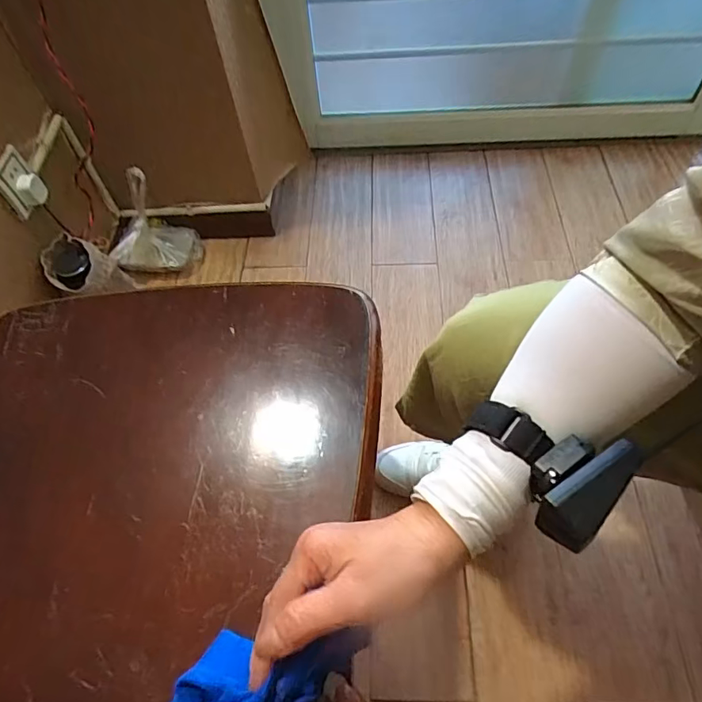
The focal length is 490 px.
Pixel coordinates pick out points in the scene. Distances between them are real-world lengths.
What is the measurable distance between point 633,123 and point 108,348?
1.424 metres

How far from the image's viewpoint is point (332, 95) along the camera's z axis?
124.5 cm

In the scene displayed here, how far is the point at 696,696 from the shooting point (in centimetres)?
66.5

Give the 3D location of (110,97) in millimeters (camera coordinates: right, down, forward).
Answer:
(-451, -475, 939)

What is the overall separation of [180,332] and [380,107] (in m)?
1.038

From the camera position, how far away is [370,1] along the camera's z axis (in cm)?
109.2

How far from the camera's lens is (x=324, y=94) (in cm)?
123.3

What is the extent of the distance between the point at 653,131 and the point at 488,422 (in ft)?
4.670

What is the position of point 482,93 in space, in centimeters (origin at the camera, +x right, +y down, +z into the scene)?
(32.9, -64.7, 124.6)

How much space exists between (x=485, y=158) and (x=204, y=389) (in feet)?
3.544

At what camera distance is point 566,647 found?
70.4 cm

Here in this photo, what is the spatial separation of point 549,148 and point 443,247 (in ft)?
1.588

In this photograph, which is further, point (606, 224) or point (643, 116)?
point (643, 116)

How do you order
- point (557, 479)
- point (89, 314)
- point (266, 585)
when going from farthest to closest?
point (89, 314) → point (266, 585) → point (557, 479)

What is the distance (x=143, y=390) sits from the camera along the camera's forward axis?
47.8cm

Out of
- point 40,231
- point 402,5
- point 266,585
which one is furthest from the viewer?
point 402,5

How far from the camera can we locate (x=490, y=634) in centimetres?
72.1

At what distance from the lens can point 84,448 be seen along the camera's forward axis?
457 millimetres

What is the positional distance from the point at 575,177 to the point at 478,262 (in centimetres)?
39.2

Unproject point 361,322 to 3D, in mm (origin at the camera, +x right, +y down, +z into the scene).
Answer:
(11, -29, 502)

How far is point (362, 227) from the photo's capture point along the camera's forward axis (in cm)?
116.3

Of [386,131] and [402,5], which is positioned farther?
[386,131]
